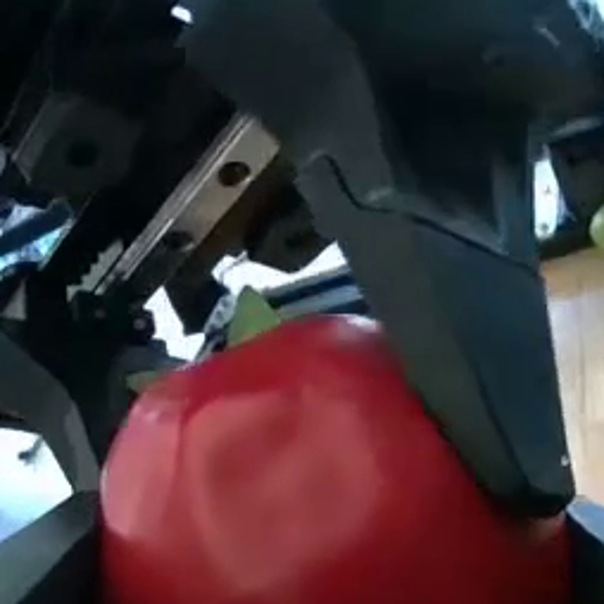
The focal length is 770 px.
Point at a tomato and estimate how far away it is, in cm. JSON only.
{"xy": [338, 602], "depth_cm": 8.2}
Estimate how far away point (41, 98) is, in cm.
14.9
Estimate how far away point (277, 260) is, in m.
0.17
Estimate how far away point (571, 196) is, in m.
0.56
